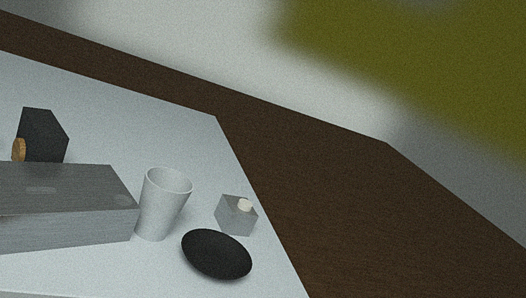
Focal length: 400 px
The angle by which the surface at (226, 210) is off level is 90 degrees.
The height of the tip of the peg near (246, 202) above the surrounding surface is 1.1 cm.
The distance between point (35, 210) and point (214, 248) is 30.4 cm.
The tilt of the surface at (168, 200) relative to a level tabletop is 83 degrees.
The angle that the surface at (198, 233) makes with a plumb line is 42 degrees.
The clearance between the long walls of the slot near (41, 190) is 1.7 cm.
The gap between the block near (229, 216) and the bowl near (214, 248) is 3.4 cm.
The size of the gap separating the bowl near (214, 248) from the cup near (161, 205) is 2.5 cm.
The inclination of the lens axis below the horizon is 18 degrees.
